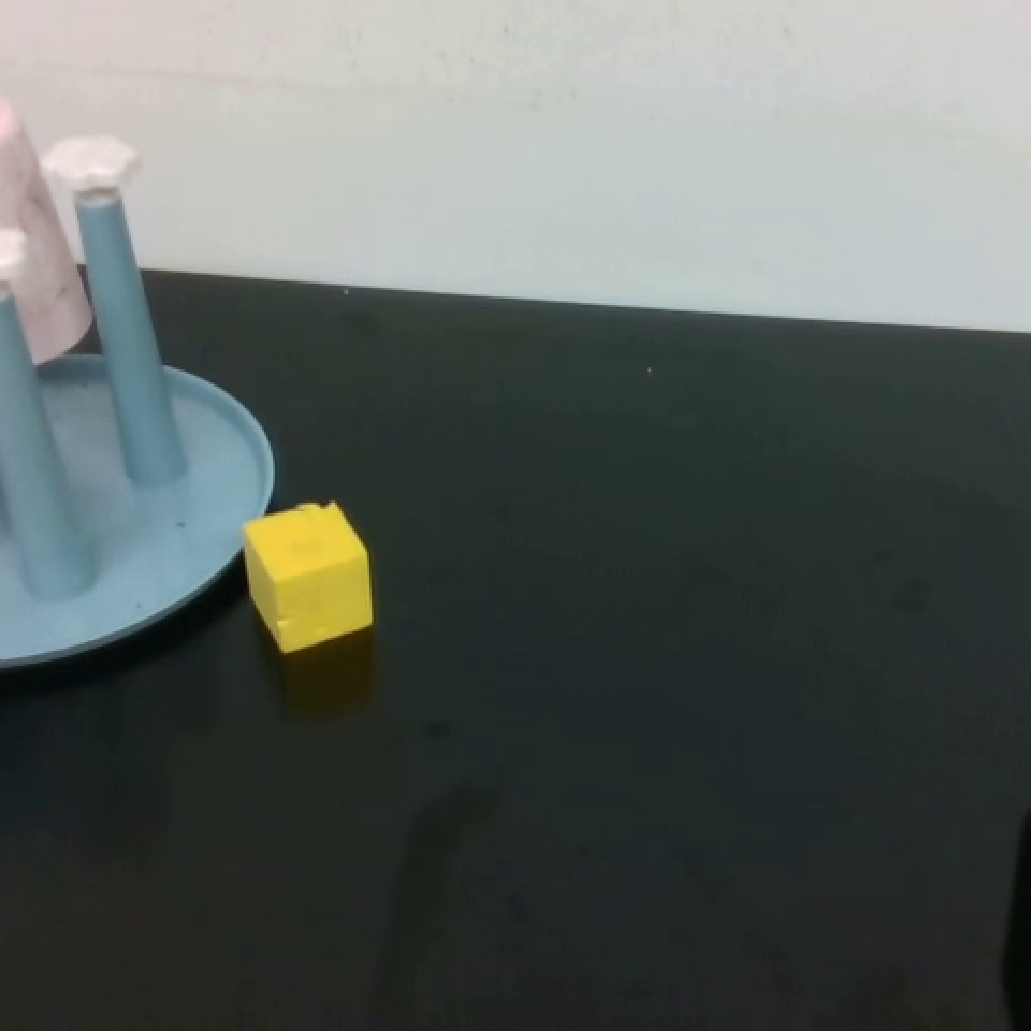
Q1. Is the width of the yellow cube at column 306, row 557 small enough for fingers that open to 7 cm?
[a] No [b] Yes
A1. b

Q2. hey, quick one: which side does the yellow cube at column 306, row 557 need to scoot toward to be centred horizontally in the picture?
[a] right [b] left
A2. a

